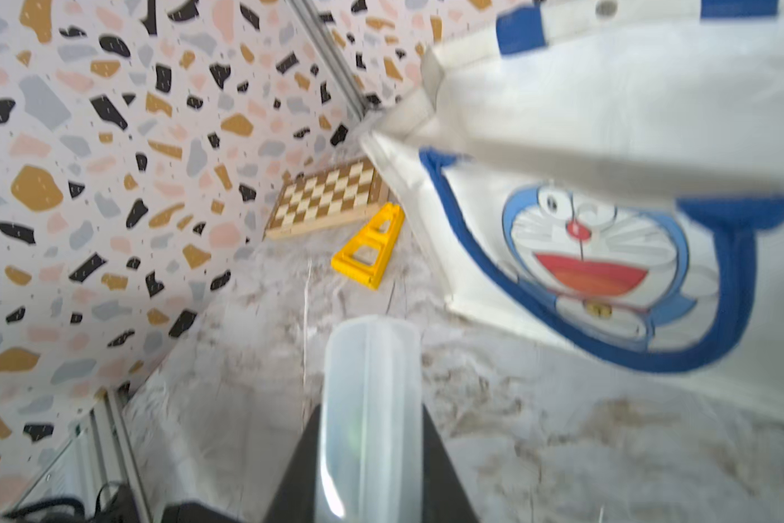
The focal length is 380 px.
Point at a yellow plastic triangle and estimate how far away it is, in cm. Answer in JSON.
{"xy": [375, 240], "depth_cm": 56.3}
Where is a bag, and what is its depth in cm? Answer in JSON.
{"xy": [643, 158], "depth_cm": 34.6}
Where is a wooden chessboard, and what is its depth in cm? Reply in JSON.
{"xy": [338, 195], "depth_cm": 65.0}
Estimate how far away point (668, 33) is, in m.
0.276
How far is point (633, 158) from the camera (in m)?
0.350
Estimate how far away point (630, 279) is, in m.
0.253
